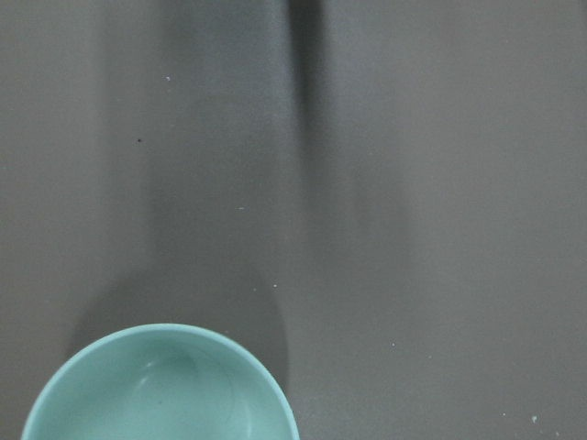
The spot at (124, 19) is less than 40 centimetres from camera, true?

Yes

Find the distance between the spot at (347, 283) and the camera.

26.9 centimetres

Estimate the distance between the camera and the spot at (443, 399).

26.6 centimetres

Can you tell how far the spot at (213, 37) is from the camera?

27.6 centimetres

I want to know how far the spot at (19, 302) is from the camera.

26.1 centimetres

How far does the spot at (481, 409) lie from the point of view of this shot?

26.6 centimetres

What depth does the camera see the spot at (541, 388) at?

26.9 centimetres

